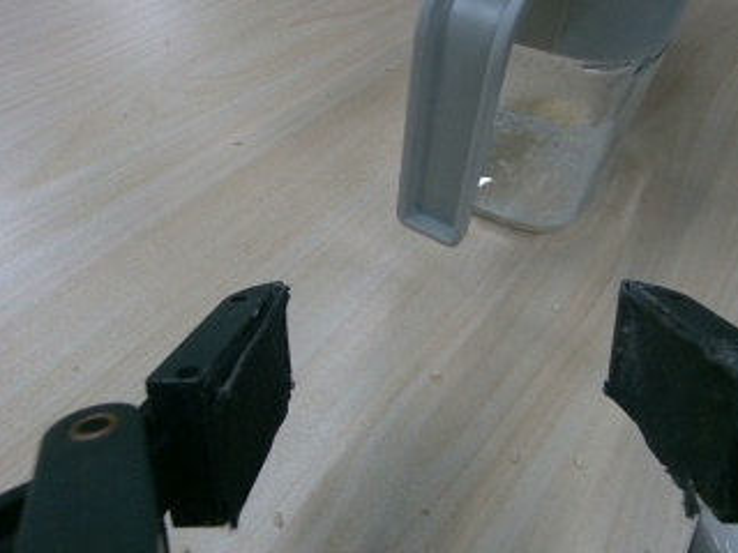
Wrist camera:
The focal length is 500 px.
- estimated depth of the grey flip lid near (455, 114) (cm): 12
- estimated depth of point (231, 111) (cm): 23
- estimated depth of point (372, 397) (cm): 14
